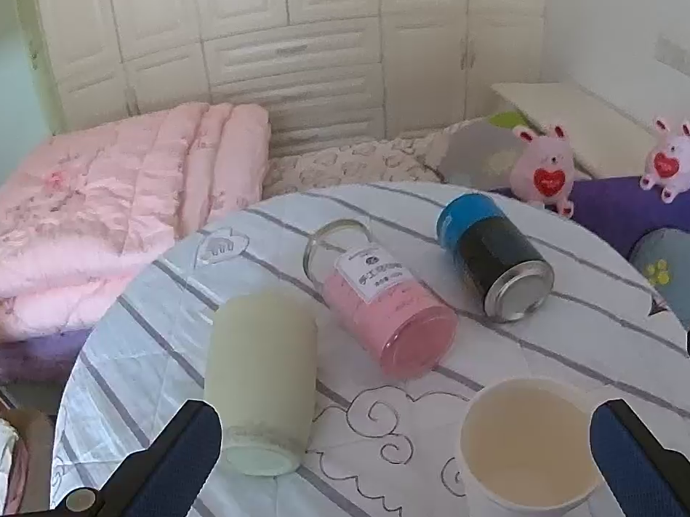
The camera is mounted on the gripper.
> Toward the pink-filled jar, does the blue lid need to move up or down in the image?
Down
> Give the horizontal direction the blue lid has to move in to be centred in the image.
Left
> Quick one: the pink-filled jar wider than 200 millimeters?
No
